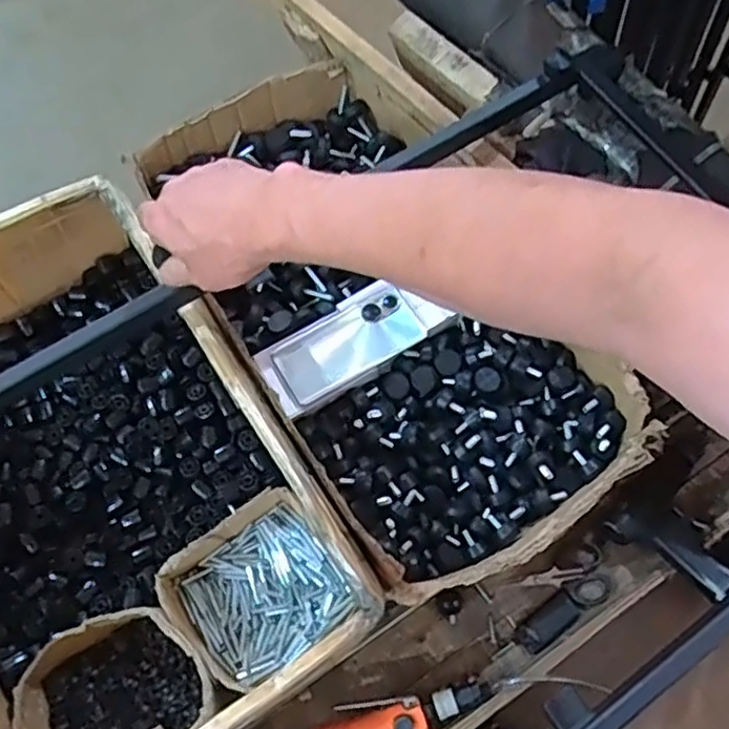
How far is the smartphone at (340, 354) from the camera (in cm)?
75.7
